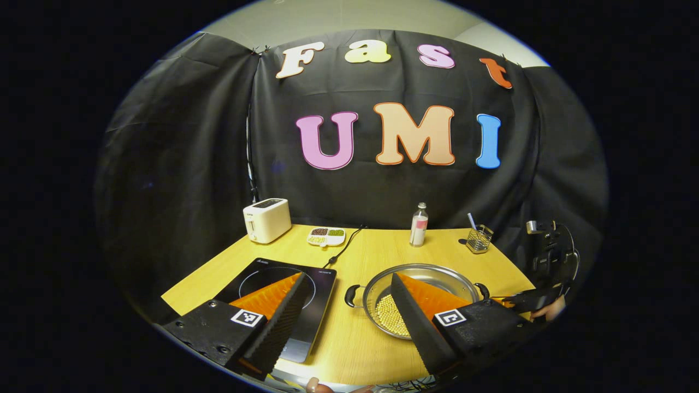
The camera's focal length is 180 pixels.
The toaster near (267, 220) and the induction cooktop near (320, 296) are 43.9 cm apart.
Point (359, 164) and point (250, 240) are 62.7 cm apart.
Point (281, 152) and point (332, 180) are 32.0 cm apart.
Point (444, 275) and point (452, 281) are 3.0 cm apart.
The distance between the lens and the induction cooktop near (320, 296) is 33.2 cm.
